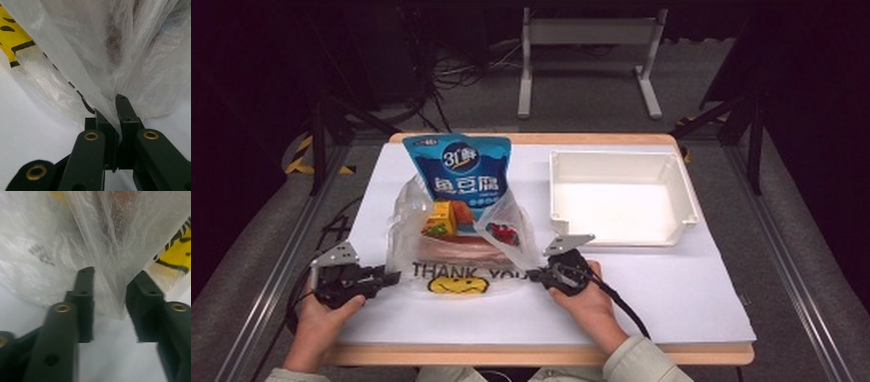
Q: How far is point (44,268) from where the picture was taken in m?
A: 0.140
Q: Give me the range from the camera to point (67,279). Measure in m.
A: 0.136
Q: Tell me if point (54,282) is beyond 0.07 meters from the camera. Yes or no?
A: yes
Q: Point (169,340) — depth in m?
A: 0.066
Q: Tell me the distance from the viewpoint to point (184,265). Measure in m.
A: 0.145
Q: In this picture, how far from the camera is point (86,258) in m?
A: 0.151
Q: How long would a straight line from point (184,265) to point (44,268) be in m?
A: 0.116
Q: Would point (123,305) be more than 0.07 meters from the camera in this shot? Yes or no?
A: yes
